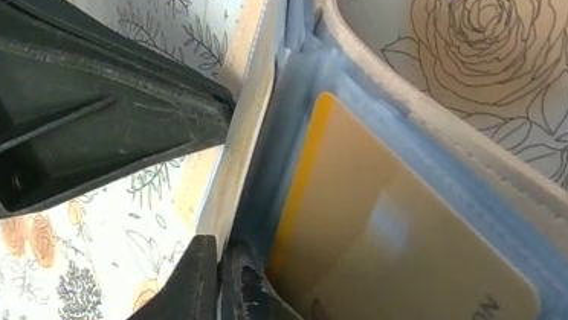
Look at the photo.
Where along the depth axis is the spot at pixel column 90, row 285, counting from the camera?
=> approx. 28.7 cm
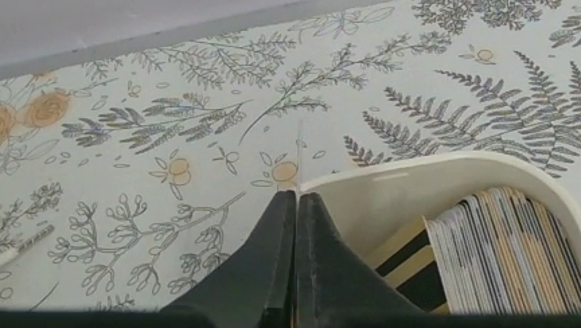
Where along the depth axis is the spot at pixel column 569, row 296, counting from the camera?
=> approx. 16.3 cm
